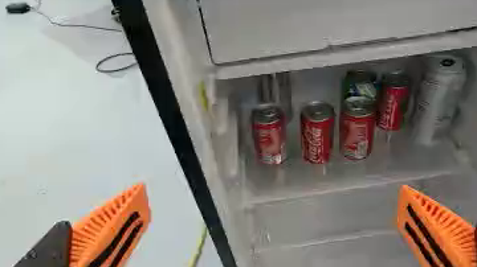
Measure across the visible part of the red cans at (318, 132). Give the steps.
True size ≈ 10.4 cm
Edges: (318, 102), (318, 163)
Apparent size = 163 - 102 = 61 px
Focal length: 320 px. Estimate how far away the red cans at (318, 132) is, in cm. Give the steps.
Distance from the camera = focal length · true size / apparent size = 320 · 10.4 / 61 = 54.6 cm
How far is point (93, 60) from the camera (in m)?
1.822
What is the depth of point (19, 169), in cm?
118.3
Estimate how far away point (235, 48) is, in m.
0.330
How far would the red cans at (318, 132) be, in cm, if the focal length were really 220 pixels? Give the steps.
Distance from the camera = focal length · true size / apparent size = 220 · 10.4 / 61 = 37.5 cm
